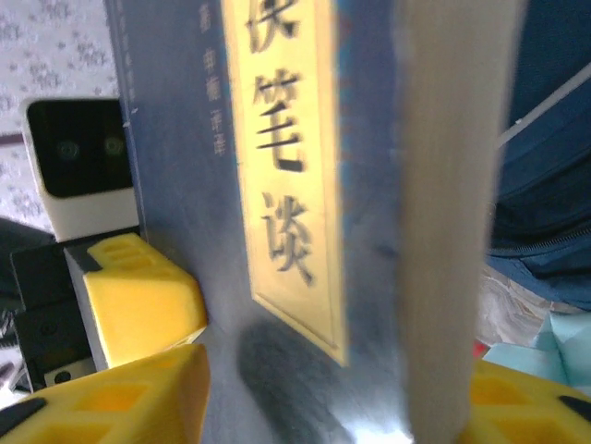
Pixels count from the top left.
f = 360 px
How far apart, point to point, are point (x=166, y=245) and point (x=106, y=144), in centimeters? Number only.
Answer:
5.8
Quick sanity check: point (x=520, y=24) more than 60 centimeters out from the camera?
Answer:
no
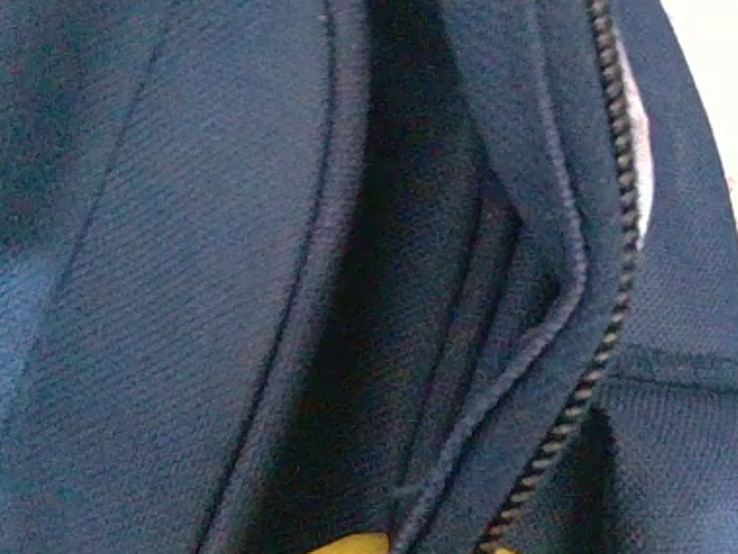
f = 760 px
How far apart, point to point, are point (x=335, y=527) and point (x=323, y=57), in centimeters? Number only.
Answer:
6.7
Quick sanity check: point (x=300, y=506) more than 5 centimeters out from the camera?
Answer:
yes
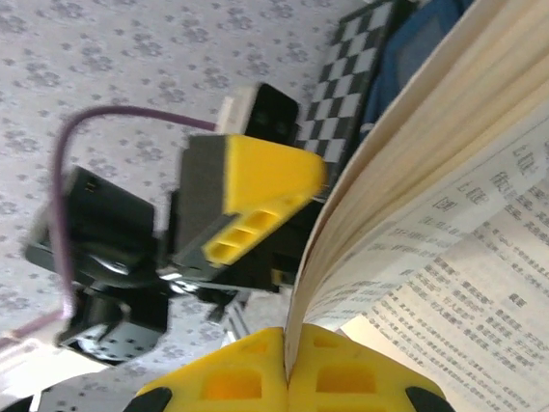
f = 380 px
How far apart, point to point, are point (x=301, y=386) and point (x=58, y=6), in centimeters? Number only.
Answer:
71.7
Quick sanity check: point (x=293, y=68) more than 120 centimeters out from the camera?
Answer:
no
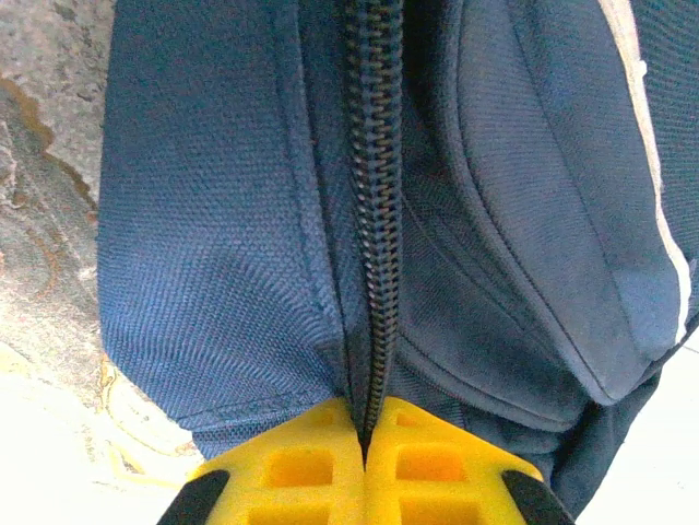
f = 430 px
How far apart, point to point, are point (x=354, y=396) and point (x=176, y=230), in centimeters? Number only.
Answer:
4.8
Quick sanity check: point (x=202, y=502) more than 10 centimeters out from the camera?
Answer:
no
